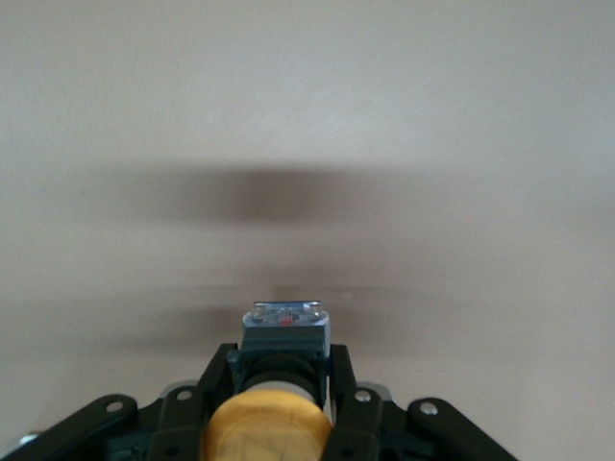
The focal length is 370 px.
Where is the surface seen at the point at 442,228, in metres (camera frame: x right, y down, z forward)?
(0.073, -0.002, 0.204)

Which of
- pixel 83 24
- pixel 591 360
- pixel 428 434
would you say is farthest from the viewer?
pixel 591 360

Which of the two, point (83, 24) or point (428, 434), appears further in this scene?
point (83, 24)

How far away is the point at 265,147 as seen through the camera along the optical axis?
19.4cm

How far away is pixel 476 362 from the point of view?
0.22 m

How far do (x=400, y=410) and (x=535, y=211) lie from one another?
0.15 meters

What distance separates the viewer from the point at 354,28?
0.18 m

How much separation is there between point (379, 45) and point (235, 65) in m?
0.07

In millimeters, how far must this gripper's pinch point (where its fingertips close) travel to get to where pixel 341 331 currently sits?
58

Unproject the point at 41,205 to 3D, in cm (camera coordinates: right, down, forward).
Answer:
(-14.4, -1.4, 19.8)

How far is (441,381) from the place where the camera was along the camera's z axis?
0.723 feet

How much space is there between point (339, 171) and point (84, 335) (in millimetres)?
172

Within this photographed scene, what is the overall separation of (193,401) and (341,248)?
0.375 feet

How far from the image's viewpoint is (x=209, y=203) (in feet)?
0.65

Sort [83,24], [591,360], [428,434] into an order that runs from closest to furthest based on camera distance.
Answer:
[428,434] → [83,24] → [591,360]

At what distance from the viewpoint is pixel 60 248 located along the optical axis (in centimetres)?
20.2

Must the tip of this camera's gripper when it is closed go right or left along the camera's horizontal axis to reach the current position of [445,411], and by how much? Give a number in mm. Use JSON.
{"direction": "right", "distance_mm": 50}

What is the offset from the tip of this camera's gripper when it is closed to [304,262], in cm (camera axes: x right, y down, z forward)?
(0.8, -4.3, 4.2)

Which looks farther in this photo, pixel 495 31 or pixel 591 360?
pixel 591 360

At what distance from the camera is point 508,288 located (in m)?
0.21

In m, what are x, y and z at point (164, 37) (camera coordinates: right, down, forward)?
(-0.072, -0.097, 0.184)

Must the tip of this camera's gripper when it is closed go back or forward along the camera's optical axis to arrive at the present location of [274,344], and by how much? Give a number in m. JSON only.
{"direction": "back", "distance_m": 0.024}

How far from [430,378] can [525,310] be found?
6.8 cm

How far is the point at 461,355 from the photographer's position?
0.22 meters

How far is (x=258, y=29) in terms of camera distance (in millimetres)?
184

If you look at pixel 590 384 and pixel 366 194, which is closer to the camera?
pixel 366 194

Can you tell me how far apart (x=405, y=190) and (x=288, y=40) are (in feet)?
0.32
